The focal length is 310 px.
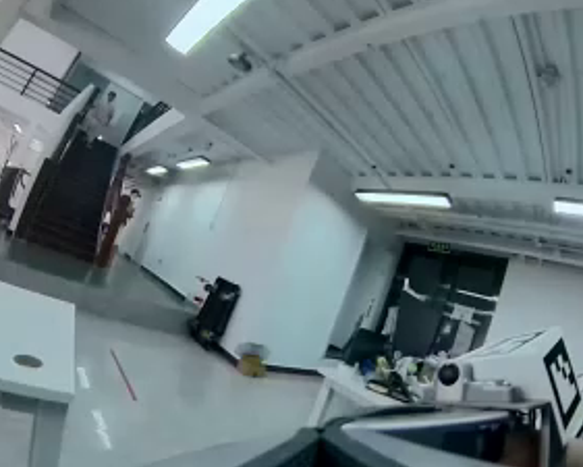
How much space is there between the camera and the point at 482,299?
12.550 ft

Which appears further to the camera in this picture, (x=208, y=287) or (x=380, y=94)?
(x=208, y=287)

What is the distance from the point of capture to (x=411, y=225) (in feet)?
15.278

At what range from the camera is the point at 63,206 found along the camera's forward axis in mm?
4869

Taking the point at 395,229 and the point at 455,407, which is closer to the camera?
the point at 455,407

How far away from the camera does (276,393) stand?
2.913 meters

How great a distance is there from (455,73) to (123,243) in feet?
20.557

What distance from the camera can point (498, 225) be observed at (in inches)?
131.21

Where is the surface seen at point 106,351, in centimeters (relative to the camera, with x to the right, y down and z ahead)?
(-165.2, 99.5, 246.4)

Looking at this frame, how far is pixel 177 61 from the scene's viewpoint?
3.171 m

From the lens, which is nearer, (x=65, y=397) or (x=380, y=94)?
(x=65, y=397)

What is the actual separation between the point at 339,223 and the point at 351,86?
1.898 metres

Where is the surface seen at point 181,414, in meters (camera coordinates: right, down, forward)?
(-0.795, 1.232, 1.924)

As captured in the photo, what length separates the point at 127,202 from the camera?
5021 millimetres

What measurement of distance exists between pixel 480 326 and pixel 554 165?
246.4cm

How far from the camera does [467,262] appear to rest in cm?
417.2

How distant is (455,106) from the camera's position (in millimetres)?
2236

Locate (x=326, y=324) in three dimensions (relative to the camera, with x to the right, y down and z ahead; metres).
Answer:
(0.471, 1.243, 4.111)

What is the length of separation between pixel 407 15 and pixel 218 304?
346.7cm

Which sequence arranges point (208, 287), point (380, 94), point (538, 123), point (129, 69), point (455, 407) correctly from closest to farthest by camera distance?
point (455, 407) → point (538, 123) → point (380, 94) → point (129, 69) → point (208, 287)

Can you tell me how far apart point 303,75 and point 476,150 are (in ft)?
5.579

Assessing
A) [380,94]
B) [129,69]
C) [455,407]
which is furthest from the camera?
[129,69]

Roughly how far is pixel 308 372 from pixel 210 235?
97.85 inches
